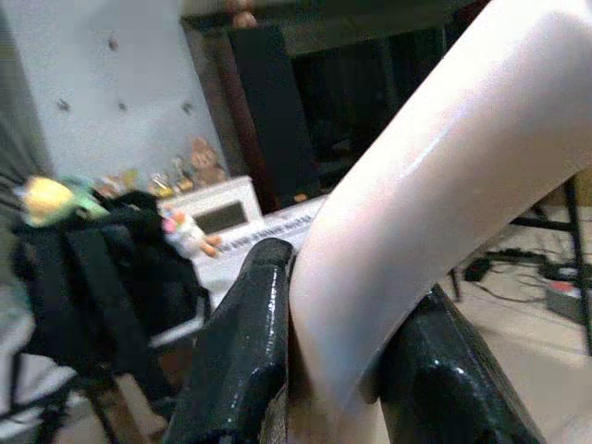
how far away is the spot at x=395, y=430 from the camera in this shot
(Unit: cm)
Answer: about 6.1 cm
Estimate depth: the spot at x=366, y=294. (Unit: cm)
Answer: about 6.1 cm
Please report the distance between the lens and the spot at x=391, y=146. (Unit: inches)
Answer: about 2.5 in
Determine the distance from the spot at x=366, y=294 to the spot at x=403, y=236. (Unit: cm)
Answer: about 1.1 cm
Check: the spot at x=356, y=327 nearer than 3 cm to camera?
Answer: no
